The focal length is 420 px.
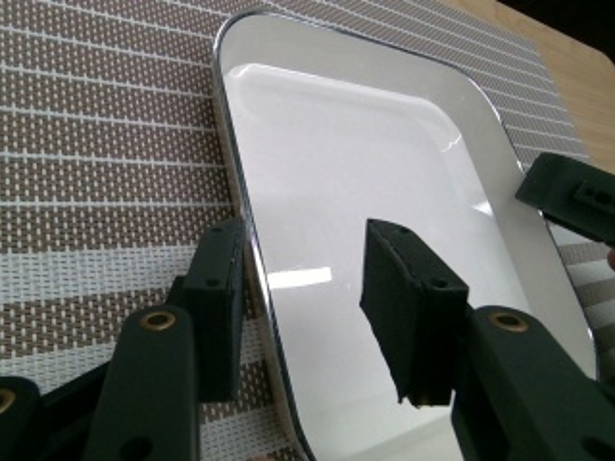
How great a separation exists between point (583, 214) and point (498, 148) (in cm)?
4.5

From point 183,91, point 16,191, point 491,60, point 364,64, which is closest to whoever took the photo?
point 16,191

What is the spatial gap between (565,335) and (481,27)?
0.704 ft

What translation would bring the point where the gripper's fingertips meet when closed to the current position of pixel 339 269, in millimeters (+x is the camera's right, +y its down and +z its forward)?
(11, 6, 28)

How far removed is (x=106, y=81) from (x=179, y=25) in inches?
1.53

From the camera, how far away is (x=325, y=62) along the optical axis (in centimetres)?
16.8

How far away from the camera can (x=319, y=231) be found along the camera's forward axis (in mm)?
143

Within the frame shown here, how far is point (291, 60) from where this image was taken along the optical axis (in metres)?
0.160

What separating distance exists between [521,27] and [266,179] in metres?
0.310

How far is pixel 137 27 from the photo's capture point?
0.426 feet

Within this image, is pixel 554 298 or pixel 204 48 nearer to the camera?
pixel 204 48

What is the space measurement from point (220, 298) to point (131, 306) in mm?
49

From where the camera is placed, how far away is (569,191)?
181 millimetres

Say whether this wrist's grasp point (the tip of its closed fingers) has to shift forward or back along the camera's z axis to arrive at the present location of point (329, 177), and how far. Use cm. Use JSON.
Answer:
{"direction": "forward", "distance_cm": 4.0}

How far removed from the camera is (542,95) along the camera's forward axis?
1.027ft

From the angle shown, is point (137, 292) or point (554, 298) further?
point (554, 298)

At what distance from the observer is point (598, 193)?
17.8cm

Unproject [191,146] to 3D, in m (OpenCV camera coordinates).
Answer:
(-0.036, -0.026, 0.126)

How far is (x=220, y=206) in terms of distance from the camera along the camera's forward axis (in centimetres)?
12.4

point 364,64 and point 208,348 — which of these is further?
point 364,64

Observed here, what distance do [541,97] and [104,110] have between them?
0.303m

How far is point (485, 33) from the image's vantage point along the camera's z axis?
0.295 meters

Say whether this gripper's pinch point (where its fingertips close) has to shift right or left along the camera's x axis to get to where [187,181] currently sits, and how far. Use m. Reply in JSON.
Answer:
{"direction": "left", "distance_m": 0.035}

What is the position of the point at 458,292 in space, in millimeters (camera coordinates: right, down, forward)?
(22, 9, 63)

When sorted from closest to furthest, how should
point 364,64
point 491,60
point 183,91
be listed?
point 183,91, point 364,64, point 491,60

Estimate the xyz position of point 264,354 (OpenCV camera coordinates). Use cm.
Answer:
(-1.2, 3.4, 11.4)

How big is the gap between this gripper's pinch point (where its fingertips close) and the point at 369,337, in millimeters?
40
